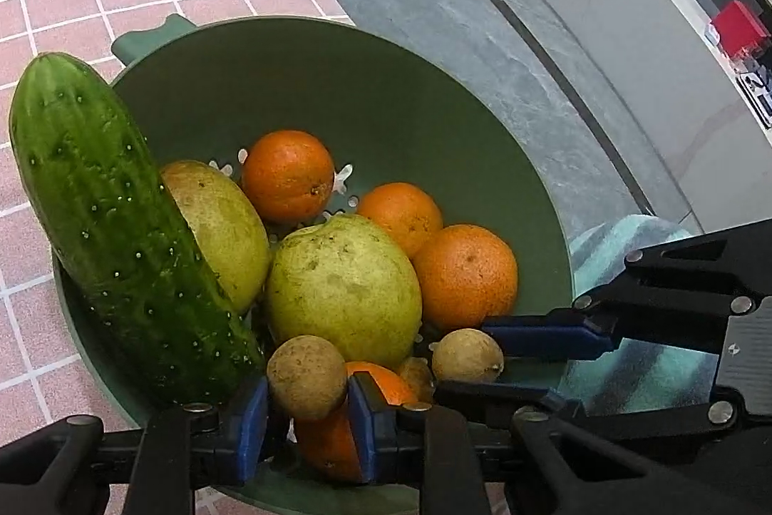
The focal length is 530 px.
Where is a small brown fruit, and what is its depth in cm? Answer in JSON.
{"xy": [304, 369], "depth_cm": 14.9}
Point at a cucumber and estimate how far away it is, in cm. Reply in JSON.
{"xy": [110, 218], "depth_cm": 12.3}
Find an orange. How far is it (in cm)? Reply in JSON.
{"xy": [467, 269], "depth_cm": 20.8}
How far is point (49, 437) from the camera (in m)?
0.086
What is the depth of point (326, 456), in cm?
16.4
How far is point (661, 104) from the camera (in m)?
1.069
